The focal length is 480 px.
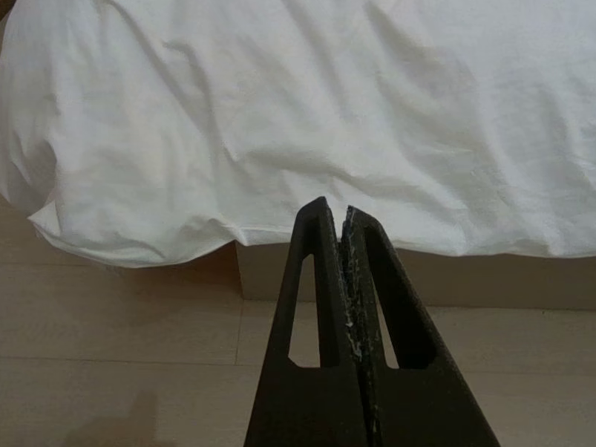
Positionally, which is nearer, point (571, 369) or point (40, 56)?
point (40, 56)

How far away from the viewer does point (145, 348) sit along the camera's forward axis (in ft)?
2.690

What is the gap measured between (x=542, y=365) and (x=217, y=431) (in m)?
0.559

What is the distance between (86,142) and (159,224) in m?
0.098

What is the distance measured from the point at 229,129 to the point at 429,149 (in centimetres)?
18.1

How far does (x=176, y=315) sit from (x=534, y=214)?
2.081 feet

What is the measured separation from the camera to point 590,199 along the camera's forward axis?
1.467 ft

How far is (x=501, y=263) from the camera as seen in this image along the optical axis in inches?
30.63

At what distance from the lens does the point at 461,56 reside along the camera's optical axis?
1.386ft

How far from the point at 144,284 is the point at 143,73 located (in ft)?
1.800

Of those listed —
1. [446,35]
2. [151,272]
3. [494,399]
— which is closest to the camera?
[446,35]

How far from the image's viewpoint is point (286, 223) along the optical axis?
1.506 feet

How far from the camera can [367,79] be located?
1.421ft

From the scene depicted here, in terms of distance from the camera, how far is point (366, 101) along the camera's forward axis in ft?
1.436

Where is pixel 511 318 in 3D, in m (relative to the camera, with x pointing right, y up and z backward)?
(0.395, -0.175, -0.872)

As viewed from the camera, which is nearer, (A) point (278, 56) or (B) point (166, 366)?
(A) point (278, 56)

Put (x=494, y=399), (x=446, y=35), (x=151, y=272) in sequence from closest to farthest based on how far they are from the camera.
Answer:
(x=446, y=35) → (x=494, y=399) → (x=151, y=272)

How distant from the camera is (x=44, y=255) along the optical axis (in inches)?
37.54

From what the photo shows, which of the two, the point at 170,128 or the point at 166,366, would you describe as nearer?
the point at 170,128

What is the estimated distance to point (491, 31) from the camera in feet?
1.391

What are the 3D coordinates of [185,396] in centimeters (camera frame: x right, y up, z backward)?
(-18.0, -27.9, -76.4)

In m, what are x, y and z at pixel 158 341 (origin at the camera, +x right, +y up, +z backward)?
(-0.242, -0.206, -0.829)

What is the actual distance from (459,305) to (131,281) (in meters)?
0.621
